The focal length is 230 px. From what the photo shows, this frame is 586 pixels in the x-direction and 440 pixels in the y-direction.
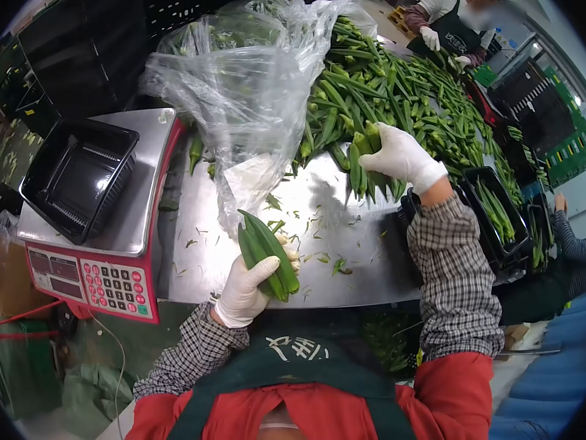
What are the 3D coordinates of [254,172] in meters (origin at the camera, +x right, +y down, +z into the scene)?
(-0.061, -0.076, 0.349)

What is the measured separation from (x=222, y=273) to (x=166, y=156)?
19.3 centimetres

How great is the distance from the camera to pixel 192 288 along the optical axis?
0.305 metres

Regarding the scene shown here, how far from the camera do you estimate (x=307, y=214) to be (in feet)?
1.254

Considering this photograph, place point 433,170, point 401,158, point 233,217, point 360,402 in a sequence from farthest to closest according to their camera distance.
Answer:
point 233,217 > point 401,158 > point 433,170 > point 360,402

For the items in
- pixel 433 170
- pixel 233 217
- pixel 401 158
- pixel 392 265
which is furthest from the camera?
pixel 392 265

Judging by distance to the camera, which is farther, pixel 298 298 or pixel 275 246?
pixel 298 298

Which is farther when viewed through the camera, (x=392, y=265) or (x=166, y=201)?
(x=392, y=265)

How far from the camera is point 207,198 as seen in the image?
0.355m

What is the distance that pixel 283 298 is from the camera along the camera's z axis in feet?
0.939

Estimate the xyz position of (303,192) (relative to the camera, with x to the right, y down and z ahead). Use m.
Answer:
(0.019, -0.048, 0.397)

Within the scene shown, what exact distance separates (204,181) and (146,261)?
0.180m

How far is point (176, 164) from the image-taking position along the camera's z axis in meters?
0.346

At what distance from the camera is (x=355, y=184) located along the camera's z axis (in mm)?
406

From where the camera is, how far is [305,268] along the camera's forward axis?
356 mm

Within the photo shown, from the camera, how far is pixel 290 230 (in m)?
0.366

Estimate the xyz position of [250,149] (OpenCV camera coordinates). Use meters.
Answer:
(-0.068, -0.114, 0.347)

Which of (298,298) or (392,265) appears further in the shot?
(392,265)

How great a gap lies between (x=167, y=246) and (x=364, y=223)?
1.138ft

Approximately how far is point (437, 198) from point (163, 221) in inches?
15.83

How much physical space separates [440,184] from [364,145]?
0.126m

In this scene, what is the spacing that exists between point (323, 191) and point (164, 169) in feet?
0.883

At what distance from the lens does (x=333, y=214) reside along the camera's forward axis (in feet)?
1.299
